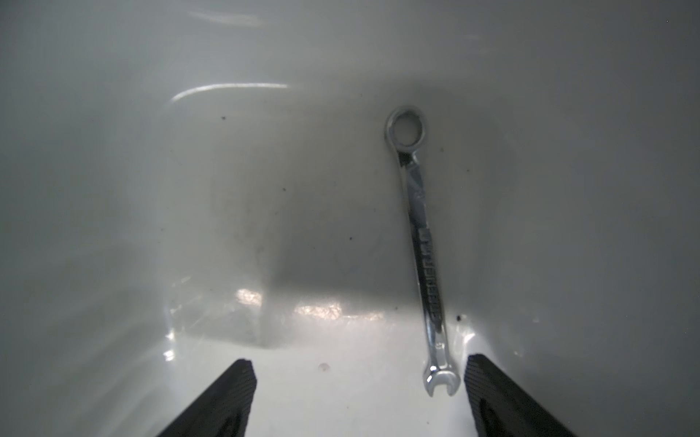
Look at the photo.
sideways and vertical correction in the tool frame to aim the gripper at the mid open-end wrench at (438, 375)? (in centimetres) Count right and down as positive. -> [4.1, 2.7]
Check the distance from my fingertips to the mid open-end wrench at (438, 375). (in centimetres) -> 5.1
